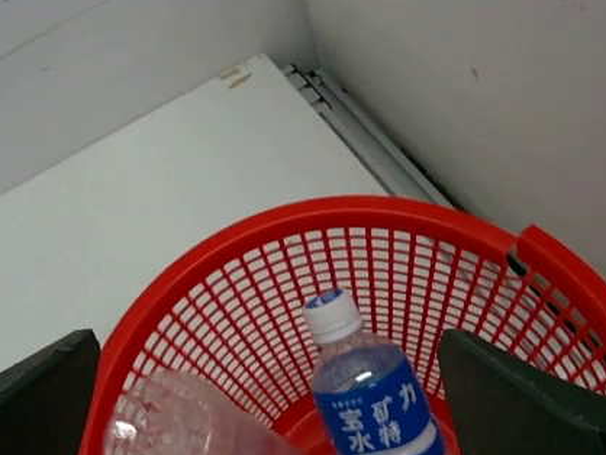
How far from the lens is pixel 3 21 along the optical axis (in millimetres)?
507

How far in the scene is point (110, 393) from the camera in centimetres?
26.1

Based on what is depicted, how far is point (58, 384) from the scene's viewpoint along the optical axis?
0.390ft

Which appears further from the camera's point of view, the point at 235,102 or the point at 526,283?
the point at 235,102

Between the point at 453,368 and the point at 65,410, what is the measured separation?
0.091m

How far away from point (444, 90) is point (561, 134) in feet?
0.417

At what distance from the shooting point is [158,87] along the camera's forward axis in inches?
25.26

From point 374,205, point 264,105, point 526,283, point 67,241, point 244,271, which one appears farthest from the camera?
point 264,105

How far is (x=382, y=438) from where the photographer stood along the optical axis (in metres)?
0.306

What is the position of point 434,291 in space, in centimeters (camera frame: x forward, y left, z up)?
(34.6, -7.9, -3.9)

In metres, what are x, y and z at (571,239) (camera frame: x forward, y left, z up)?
(0.435, -0.201, -0.010)

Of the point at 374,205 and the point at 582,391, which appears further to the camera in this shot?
the point at 374,205

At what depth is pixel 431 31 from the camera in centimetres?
45.4

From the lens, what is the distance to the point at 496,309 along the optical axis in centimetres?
31.5

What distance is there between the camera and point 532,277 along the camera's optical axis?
271 mm

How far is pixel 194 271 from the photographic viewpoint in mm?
298

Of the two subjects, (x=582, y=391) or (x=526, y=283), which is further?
(x=526, y=283)

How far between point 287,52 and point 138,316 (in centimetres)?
49.4

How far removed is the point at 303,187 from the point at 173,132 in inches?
6.81

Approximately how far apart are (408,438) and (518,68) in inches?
9.76

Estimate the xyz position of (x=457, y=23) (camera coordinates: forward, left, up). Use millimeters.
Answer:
(420, -110, 146)

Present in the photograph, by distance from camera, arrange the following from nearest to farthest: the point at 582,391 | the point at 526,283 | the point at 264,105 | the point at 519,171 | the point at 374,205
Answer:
1. the point at 582,391
2. the point at 526,283
3. the point at 374,205
4. the point at 519,171
5. the point at 264,105

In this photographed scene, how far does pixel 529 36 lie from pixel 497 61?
0.041 meters
